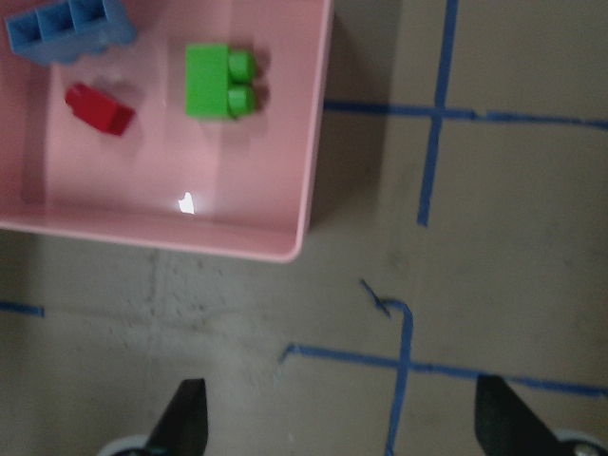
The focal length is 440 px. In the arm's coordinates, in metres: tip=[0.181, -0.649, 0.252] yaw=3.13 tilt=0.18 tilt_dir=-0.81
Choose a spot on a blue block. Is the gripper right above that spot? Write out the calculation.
Blue block: pixel (58, 32)
Spot straight below the gripper: (354, 292)
Error right in the image ≈ -0.253 m
Error up in the image ≈ 0.241 m
Image right, in the arm's axes = (cos(yaw), sin(yaw)) = (cos(3.13), sin(3.13)) = (-1.000, 0.012)
Image up, in the arm's axes = (-sin(yaw), cos(yaw)) = (-0.012, -1.000)
Move = error right × image right + error up × image up = -0.253 × (-1.000, 0.012) + 0.241 × (-0.012, -1.000) = (0.250, -0.244) m
Target = tip + move = (0.181, -0.649) + (0.250, -0.244) = (0.431, -0.893) m
Length of the move = √(0.250² + (-0.244)²) = 0.349 m
Lined up (within 0.02 m)? 0.349 ≥ 0.02, so no
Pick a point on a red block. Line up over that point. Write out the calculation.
Red block: pixel (108, 116)
Spot straight below the gripper: (354, 292)
Error right in the image ≈ -0.217 m
Error up in the image ≈ 0.168 m
Image right, in the arm's axes = (cos(yaw), sin(yaw)) = (cos(3.13), sin(3.13)) = (-1.000, 0.012)
Image up, in the arm's axes = (-sin(yaw), cos(yaw)) = (-0.012, -1.000)
Move = error right × image right + error up × image up = -0.217 × (-1.000, 0.012) + 0.168 × (-0.012, -1.000) = (0.215, -0.171) m
Target = tip + move = (0.181, -0.649) + (0.215, -0.171) = (0.396, -0.820) m
Length of the move = √(0.215² + (-0.171)²) = 0.275 m
Lined up to begin with (within 0.02 m)? 0.275 ≥ 0.02, so no
